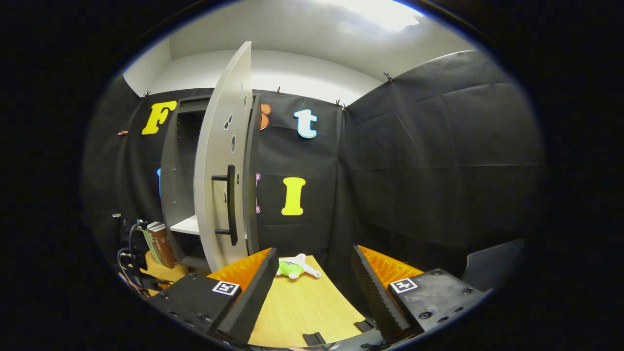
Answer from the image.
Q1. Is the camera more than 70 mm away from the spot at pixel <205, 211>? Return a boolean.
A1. true

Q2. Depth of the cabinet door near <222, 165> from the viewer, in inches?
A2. 9.5 in

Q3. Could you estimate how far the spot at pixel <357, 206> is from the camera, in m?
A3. 0.935 m

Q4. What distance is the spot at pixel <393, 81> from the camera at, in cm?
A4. 66.4 cm

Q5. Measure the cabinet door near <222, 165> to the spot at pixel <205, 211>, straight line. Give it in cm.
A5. 10.9 cm

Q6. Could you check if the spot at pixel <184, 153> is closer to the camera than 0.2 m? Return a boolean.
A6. false

